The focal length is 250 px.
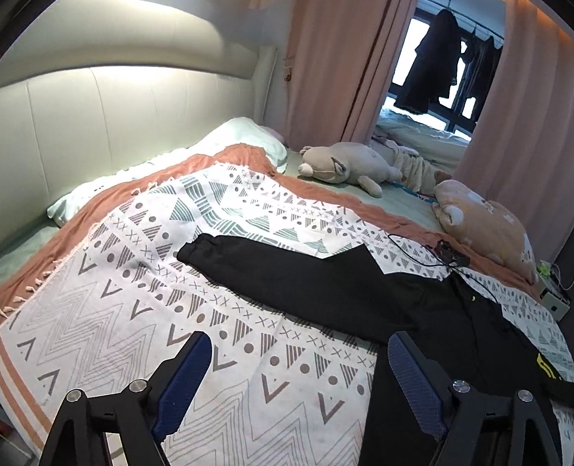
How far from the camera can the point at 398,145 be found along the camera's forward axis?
154.8 cm

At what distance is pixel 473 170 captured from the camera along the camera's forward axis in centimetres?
128.9

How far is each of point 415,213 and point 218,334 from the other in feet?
3.665

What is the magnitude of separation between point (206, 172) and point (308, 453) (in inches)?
26.42

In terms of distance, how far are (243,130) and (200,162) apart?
52.2 centimetres

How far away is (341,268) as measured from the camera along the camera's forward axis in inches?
21.08

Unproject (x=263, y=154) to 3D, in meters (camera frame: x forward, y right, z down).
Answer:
(1.046, -0.102, -0.338)

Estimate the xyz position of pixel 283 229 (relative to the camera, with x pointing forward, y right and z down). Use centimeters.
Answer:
(67.8, -0.9, -1.1)

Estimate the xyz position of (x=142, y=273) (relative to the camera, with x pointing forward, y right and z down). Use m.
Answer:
(0.408, -0.268, 0.067)

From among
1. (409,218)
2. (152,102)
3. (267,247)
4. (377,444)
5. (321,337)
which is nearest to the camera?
(377,444)

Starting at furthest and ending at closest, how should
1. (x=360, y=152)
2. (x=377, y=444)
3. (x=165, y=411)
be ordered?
1. (x=360, y=152)
2. (x=377, y=444)
3. (x=165, y=411)

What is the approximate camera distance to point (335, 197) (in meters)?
0.988

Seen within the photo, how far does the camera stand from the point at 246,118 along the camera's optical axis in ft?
4.444

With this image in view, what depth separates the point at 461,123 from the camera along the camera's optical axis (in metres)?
1.943

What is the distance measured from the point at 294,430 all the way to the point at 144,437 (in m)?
0.271

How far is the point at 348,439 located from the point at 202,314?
0.286 metres

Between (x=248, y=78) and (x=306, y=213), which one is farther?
(x=248, y=78)

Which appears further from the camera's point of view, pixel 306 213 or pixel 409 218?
pixel 409 218

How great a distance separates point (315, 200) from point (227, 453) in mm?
824

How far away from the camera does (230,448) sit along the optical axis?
194 millimetres

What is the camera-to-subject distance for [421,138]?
1591mm

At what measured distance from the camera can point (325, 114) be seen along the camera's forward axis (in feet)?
4.881

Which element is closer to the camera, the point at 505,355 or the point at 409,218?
the point at 505,355
